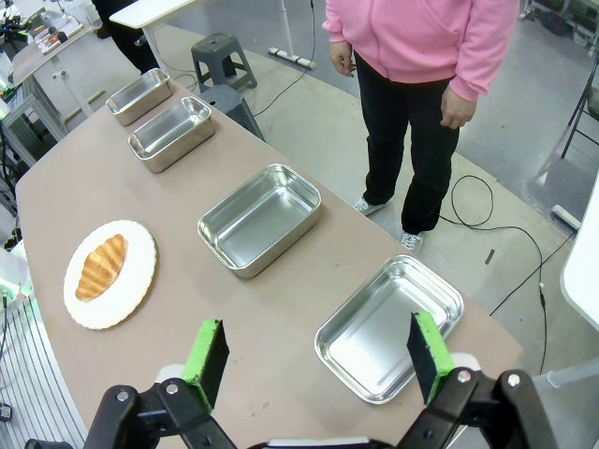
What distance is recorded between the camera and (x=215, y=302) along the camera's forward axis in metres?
0.512

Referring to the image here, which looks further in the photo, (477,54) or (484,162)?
(484,162)

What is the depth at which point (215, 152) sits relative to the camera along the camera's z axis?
2.260ft

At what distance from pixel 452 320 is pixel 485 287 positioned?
1.116 meters

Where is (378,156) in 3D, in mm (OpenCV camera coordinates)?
(310, -295, 1291)

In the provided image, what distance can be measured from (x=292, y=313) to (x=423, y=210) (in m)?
0.958

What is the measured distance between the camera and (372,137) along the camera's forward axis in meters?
1.204

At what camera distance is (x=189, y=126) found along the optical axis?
0.737 m

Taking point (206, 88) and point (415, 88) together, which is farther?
point (206, 88)

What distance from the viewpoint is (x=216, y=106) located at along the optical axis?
5.008ft

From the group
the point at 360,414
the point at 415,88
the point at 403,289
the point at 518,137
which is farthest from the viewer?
the point at 518,137

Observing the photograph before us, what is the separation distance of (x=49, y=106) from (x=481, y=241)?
115.63 inches

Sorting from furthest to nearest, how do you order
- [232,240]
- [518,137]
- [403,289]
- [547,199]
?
[518,137], [547,199], [232,240], [403,289]

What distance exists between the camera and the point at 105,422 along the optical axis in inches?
2.85

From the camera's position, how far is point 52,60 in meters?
1.422

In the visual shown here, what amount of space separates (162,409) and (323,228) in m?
0.478

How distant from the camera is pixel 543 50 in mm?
2252

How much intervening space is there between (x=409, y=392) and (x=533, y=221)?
150.4 cm

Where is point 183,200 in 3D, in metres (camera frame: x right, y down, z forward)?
(-0.227, -0.060, 0.633)

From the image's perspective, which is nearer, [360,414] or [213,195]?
[360,414]

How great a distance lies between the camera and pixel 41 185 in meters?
0.757

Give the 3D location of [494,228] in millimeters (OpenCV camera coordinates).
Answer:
(947, -13, 1461)

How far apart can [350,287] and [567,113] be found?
2486mm
